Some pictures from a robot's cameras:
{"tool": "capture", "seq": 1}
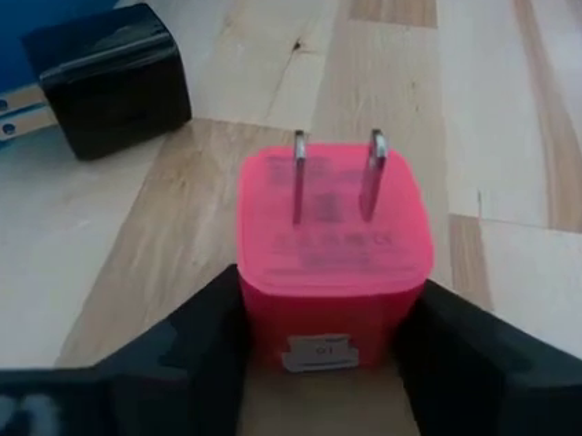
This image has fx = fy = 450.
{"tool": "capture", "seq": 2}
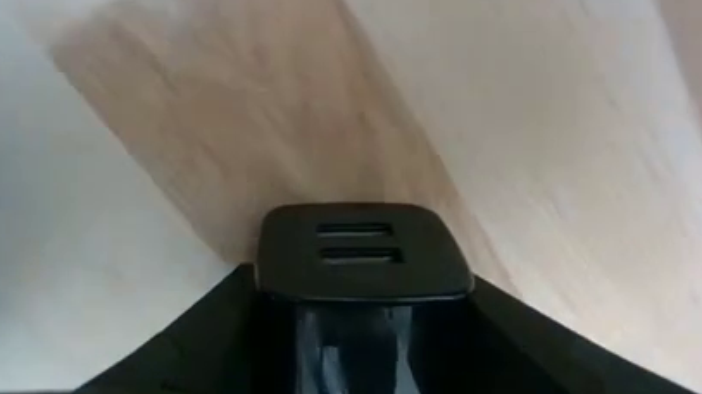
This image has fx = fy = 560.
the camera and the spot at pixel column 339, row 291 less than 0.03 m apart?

no

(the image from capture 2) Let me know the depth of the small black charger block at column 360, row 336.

0.081 m

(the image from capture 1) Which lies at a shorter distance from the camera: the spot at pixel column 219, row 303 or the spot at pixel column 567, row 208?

the spot at pixel column 219, row 303

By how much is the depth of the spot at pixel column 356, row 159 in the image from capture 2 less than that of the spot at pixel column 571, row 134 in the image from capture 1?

0.040 m

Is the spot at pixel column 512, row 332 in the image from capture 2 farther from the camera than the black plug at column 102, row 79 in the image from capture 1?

no

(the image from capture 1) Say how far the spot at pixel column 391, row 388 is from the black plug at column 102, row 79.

0.107 m

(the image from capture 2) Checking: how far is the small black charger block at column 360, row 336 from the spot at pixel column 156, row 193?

0.047 m

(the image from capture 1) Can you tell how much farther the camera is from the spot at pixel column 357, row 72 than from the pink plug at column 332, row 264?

0.084 m

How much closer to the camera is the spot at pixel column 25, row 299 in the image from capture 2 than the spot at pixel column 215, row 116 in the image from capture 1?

0.035 m

